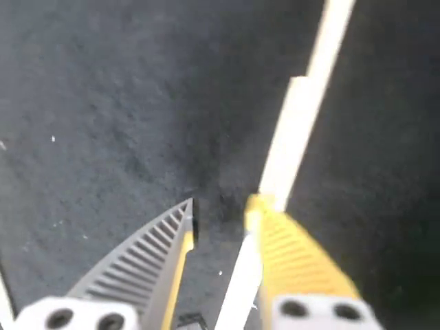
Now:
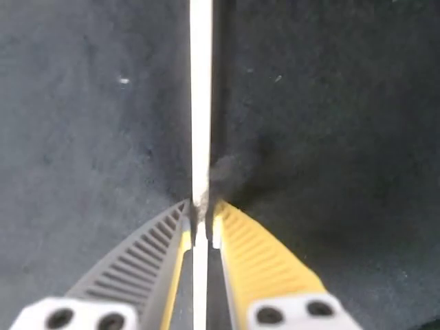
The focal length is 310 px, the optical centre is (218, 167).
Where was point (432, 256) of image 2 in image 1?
out of view
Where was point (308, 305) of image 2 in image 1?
on the gripper
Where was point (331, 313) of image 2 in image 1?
on the gripper
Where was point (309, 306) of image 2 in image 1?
on the gripper
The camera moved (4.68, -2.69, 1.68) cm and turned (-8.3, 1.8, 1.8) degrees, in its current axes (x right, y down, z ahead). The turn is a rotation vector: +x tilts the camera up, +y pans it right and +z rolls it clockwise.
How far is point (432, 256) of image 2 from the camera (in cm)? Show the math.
Same point in image 1: out of view, so can't triangulate
Depth ≈ 15.1 cm
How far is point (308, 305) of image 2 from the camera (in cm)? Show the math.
Same point in image 1: it moves with the camera, so can't triangulate
Depth ≈ 7.7 cm
